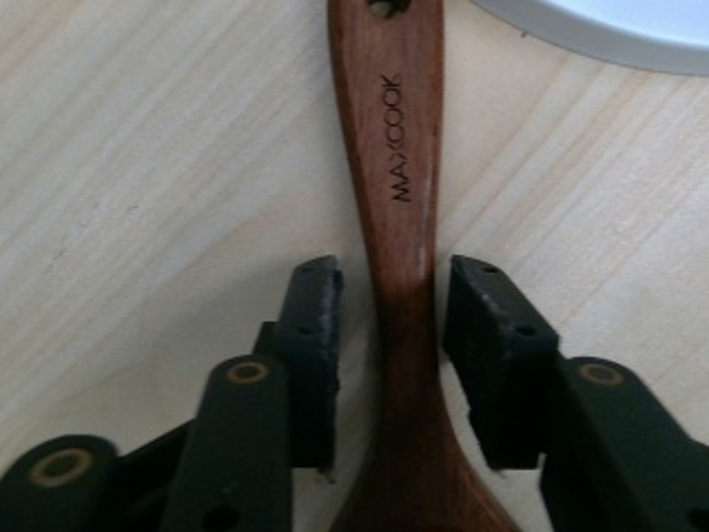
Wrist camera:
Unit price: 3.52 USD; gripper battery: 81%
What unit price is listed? 3.52 USD
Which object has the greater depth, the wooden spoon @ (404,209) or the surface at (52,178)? surface at (52,178)
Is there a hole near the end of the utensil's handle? Yes, there is a hole at the top of the handle.
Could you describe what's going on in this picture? A black two-fingered gripper is positioned around a brown wooden utensil with a branded handle. The utensil lies on a pale wood-grain surface, and part of a light grey, curved-edged object shows in the top right corner.
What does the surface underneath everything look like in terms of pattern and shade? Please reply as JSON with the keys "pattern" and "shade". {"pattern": "wood grain", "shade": "pale beige"}
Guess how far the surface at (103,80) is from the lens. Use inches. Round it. 4
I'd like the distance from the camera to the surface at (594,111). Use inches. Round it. 4
